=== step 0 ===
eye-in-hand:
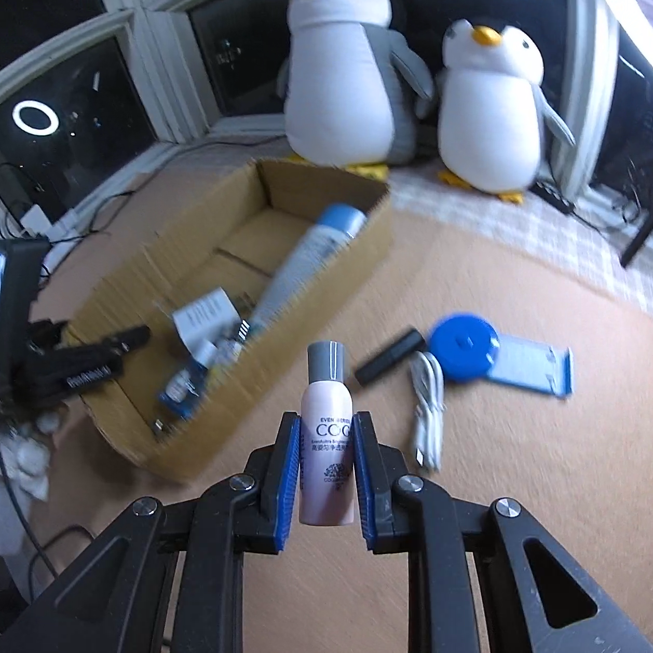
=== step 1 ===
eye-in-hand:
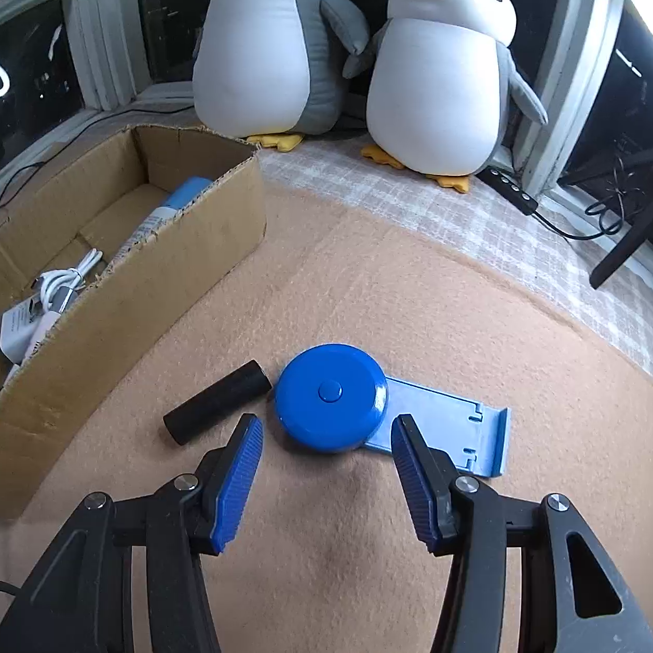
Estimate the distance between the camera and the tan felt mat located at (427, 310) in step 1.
17.9 cm.

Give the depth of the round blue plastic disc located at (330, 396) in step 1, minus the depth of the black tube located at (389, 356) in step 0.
-7.3 cm.

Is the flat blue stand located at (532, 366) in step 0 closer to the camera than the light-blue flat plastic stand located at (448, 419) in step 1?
No.

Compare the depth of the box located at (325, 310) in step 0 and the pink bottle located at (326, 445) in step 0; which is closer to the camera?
The pink bottle.

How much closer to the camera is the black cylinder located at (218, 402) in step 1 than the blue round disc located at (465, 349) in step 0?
6.5 cm.

